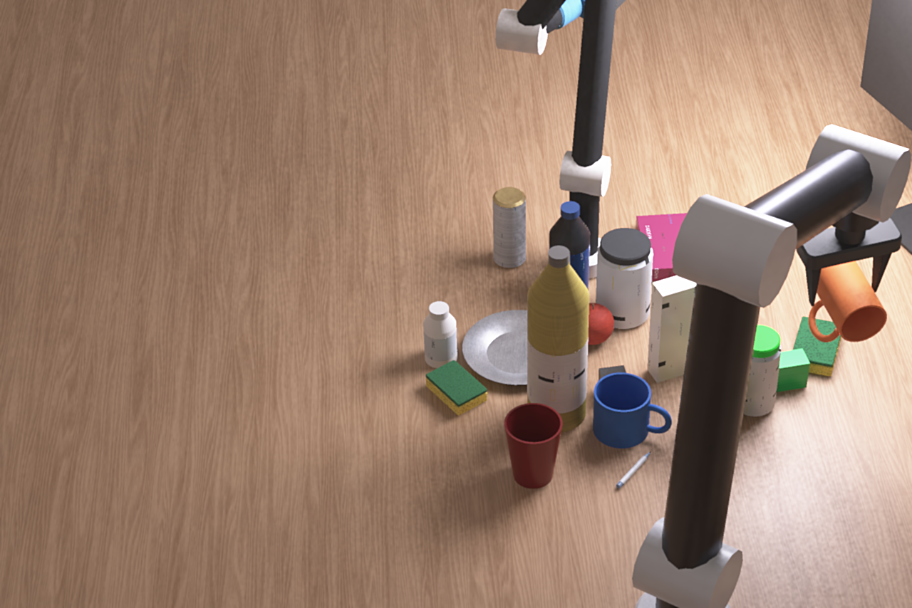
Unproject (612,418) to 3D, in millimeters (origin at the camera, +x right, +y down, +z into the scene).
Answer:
(227, 166, 2787)

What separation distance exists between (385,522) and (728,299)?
0.747 m

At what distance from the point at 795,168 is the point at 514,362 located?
0.698 m

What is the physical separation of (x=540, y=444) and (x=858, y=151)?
23.67 inches

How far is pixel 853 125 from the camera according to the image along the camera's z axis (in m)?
3.419

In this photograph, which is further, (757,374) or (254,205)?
(254,205)

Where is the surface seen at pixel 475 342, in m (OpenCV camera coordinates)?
(0.031, 0.059, 2.990)

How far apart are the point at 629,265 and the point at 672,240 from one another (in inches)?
9.08

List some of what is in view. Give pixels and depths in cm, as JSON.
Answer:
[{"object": "bottle", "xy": [558, 339], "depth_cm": 272.9}, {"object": "mug", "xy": [848, 305], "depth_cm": 263.9}]

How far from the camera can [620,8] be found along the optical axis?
372.8 centimetres

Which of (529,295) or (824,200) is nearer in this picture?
(824,200)

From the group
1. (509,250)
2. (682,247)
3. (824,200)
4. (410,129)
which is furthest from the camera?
(410,129)

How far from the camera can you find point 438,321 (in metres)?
2.913

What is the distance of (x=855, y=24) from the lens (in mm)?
3666

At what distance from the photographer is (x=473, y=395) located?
2.880m

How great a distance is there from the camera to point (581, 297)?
2.708 metres

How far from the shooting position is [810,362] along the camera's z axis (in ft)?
9.582

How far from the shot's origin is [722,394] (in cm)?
226.4
